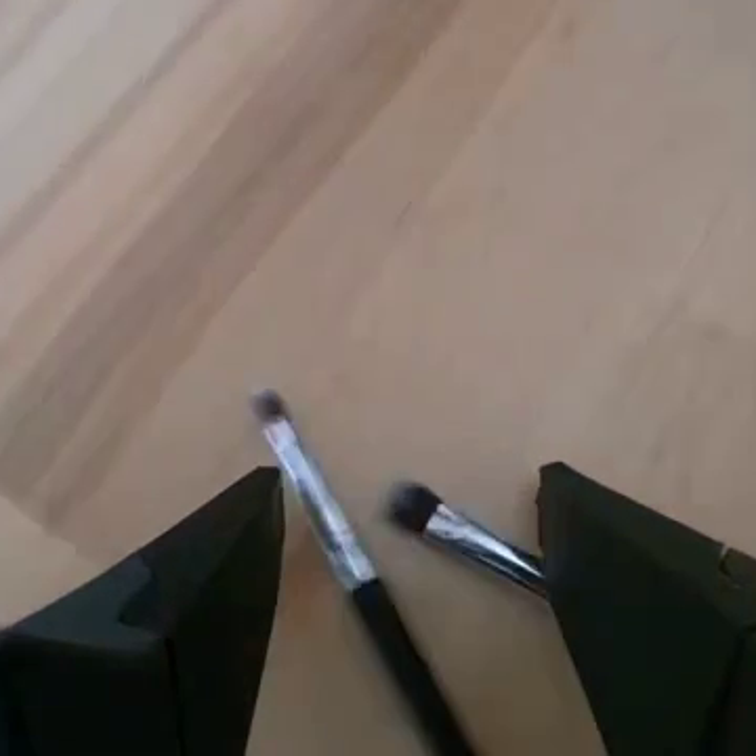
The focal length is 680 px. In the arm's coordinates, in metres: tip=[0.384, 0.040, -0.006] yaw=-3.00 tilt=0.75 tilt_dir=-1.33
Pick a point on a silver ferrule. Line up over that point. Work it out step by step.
Silver ferrule: pixel (313, 515)
Where the gripper would land: (412, 503)
Error right in the picture ≈ -0.016 m
Error up in the picture ≈ -0.002 m
Picture right, in the arm's axes = (cos(yaw), sin(yaw)) = (cos(-3.00), sin(-3.00)) = (-0.990, -0.141)
Picture up, in the arm's axes = (-sin(yaw), cos(yaw)) = (0.141, -0.990)
Move = error right × picture right + error up × picture up = -0.016 × (-0.990, -0.141) + (-0.002) × (0.141, -0.990) = (0.016, 0.004) m
Goal = tip + move = (0.384, 0.040) + (0.016, 0.004) = (0.400, 0.044) m
Length of the move = √(0.016² + 0.004²) = 0.016 m
Lined up to begin with (within 0.02 m)? 0.016 < 0.02, so yes
